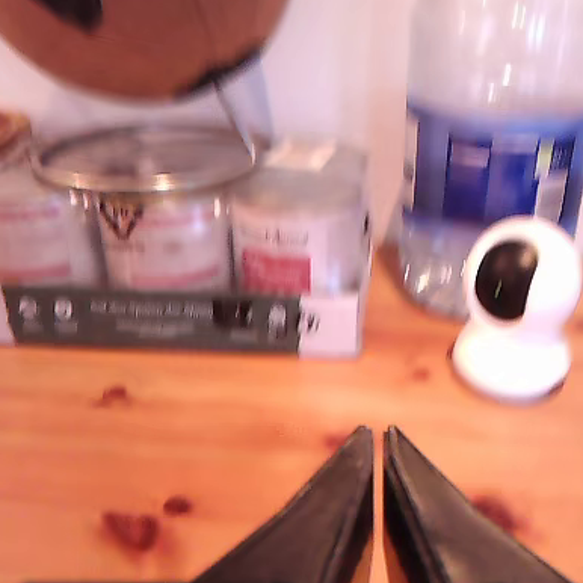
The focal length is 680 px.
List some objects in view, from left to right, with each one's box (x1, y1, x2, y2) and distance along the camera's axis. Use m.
1. glass pot lid: [32, 124, 255, 193]; 0.561 m
2. white security camera: [452, 217, 583, 402]; 0.453 m

